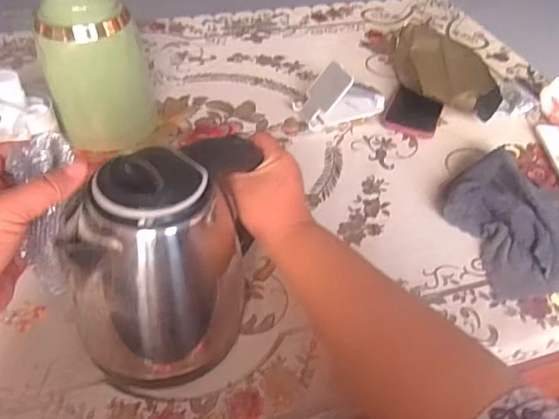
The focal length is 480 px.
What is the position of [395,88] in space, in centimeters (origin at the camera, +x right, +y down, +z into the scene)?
(19.4, -20.2, 79.3)

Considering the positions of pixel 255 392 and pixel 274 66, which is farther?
pixel 274 66

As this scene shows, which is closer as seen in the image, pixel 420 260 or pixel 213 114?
pixel 420 260

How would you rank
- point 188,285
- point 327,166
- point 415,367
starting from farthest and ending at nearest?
point 327,166
point 188,285
point 415,367

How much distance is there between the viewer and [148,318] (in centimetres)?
41.3

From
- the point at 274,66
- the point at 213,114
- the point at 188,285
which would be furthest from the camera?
the point at 274,66

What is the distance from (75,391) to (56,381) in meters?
0.02

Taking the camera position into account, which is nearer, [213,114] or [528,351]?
[528,351]

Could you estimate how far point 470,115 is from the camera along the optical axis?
0.73 m

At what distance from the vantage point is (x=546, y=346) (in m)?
0.51

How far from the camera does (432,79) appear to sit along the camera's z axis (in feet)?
2.35

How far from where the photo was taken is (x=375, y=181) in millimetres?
647

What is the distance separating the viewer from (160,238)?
1.222 feet

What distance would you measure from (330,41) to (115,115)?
452mm

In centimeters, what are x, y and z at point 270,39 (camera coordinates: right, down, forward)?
(-1.6, -32.2, 89.7)

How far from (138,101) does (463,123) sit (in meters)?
0.48

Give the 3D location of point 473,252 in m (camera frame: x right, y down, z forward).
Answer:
(0.233, 0.051, 0.575)

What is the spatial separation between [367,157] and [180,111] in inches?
11.54

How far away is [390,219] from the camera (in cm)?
60.2

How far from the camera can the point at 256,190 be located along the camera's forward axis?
1.428ft

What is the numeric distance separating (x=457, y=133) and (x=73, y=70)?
54.8cm

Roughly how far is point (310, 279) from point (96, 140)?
16.56 inches

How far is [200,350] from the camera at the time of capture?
1.461 ft
